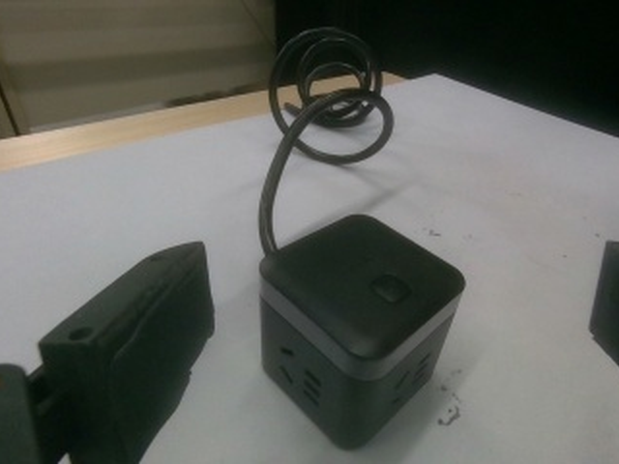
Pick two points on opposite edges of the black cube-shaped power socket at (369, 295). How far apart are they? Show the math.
Real size ≈ 7.8 cm
Endpoints: (280, 385), (418, 247)
Size in pixels = sqrt((418 - 280)^2 + (385 - 247)^2) = 195 px
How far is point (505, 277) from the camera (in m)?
0.251
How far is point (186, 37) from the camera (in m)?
1.435
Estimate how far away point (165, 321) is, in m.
0.070
